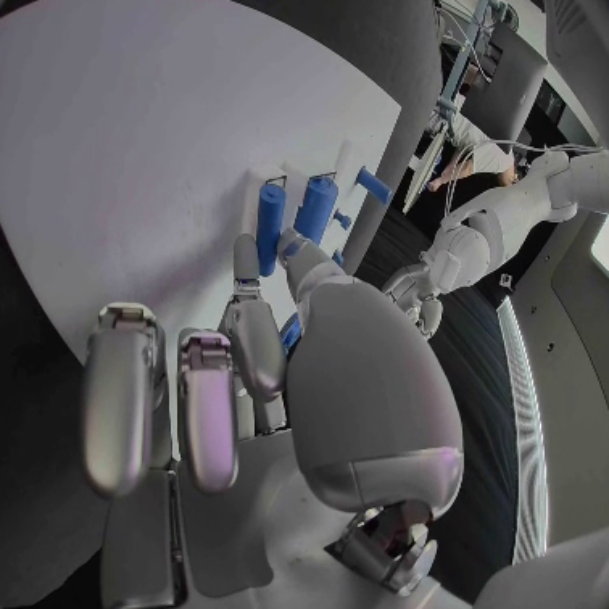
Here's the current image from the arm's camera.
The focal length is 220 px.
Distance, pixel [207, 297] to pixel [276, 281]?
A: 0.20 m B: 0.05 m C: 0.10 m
C: 0.10 m
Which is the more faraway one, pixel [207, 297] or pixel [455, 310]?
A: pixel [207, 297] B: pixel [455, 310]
B: pixel [455, 310]
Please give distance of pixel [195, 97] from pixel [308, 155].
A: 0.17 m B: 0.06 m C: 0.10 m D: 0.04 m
C: 0.10 m
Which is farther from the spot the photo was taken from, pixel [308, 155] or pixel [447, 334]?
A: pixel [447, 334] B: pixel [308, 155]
A: pixel [447, 334]
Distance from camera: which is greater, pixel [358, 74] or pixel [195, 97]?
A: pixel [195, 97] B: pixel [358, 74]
B: pixel [358, 74]
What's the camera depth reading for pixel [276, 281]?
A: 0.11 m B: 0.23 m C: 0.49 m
B: 0.23 m
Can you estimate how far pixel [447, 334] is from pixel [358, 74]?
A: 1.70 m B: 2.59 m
A: 1.70 m
